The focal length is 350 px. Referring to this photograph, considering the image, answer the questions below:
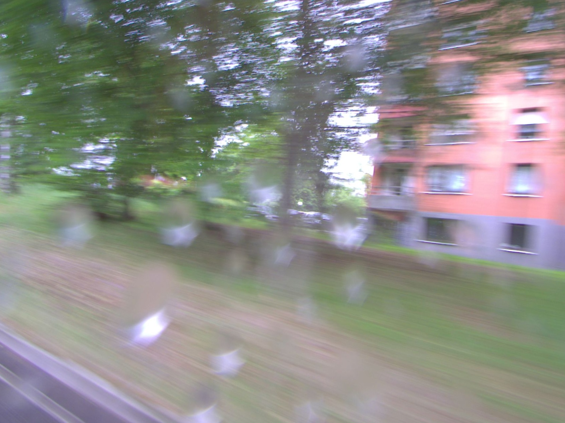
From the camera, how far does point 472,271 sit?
22.1ft

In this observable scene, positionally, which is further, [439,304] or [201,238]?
[201,238]

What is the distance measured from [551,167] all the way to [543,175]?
465mm

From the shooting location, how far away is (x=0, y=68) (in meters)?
4.63

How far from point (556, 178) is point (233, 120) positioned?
17.9m

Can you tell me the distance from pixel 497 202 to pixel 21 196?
20894 mm

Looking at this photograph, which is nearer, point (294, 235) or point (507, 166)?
point (294, 235)

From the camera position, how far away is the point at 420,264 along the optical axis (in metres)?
7.12

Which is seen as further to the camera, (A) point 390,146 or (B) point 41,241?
(B) point 41,241

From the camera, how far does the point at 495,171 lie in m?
17.8

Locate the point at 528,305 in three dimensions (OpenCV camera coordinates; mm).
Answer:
(3293, 1207, 4611)

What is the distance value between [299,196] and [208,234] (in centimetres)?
537

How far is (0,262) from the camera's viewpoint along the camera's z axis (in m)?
5.68

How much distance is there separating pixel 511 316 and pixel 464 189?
646 inches

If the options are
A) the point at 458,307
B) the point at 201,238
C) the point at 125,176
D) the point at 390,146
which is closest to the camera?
the point at 458,307

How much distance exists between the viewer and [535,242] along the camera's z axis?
1640 cm

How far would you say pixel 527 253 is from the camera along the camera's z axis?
54.1 feet

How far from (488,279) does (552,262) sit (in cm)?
1604

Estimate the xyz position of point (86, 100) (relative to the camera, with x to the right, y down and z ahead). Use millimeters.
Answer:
(-3713, -2020, 6680)

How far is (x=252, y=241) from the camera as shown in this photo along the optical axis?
8.49 meters

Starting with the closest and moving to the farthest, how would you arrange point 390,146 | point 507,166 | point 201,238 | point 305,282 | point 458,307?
1. point 458,307
2. point 305,282
3. point 390,146
4. point 201,238
5. point 507,166

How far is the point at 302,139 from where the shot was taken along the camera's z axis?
384 cm

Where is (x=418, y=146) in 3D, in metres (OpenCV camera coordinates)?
(1.98, -0.91, 5.07)
